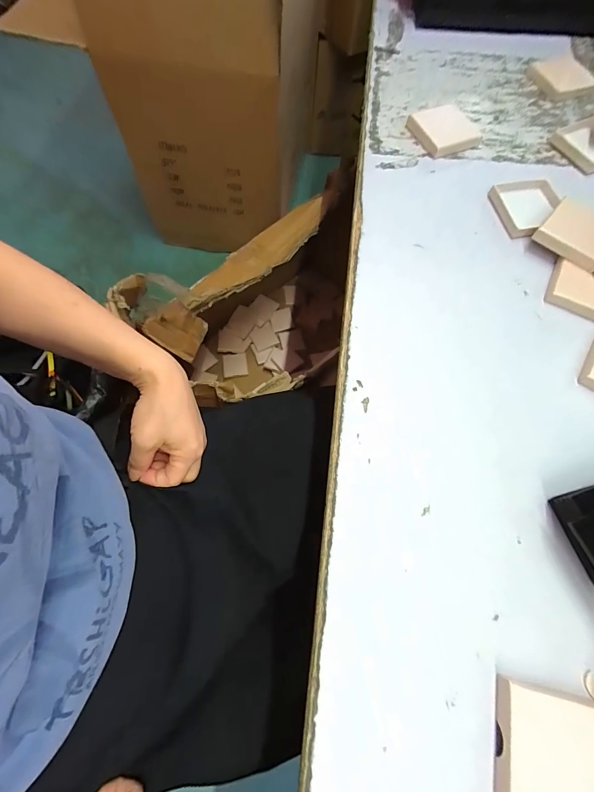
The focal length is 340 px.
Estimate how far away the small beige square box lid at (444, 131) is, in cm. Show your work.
Edge pixels: (416, 141), (472, 122)
Physical size ≈ 8.2 cm
Apparent size = √((472 − 416)² + (141 − 122)²) = 59 px
Depth = focal length × physical size ÷ apparent size = 340 × 8.2 ÷ 59 = 47.3 cm
